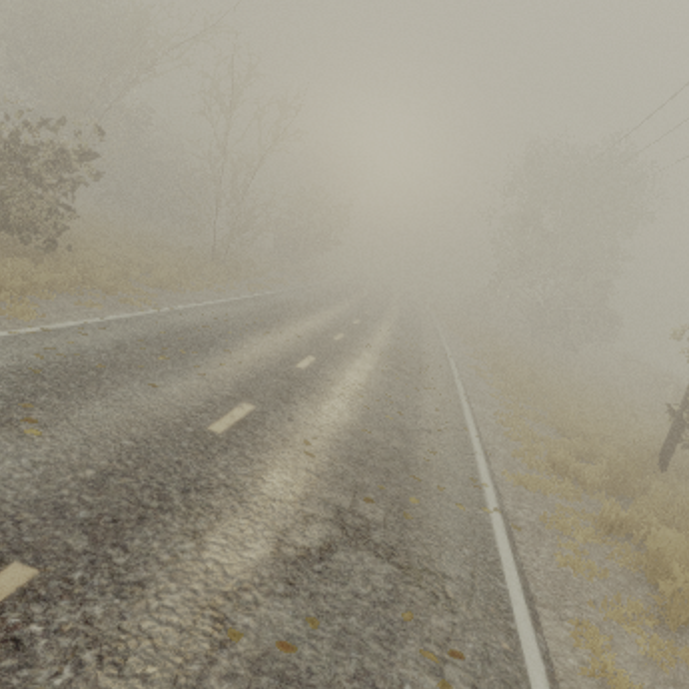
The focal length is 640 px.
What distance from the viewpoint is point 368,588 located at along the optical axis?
18.0 ft

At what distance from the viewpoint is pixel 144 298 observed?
15.8 m

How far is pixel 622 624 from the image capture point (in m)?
6.78

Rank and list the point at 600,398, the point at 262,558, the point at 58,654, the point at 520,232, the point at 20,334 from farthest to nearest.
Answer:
the point at 520,232
the point at 600,398
the point at 20,334
the point at 262,558
the point at 58,654

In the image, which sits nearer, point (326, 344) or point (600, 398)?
point (326, 344)

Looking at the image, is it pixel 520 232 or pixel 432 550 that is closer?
pixel 432 550

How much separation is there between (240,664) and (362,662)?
88 centimetres

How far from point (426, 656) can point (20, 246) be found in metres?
16.2

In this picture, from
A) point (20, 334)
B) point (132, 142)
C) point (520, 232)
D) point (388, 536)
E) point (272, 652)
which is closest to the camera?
point (272, 652)

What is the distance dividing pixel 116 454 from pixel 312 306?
58.0ft

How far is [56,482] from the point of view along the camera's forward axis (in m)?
5.60

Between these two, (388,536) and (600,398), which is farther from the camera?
(600,398)

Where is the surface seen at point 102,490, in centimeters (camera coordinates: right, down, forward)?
(-199, 119, 569)

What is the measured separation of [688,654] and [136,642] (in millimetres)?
5338

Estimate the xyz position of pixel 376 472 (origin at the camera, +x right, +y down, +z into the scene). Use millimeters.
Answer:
(442, 1591, 8302)

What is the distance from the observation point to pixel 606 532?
370 inches

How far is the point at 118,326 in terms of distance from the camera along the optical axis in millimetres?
11923

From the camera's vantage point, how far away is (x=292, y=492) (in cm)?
684

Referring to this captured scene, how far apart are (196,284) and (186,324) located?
798 cm

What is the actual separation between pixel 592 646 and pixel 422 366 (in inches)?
492

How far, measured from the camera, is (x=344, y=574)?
18.3ft
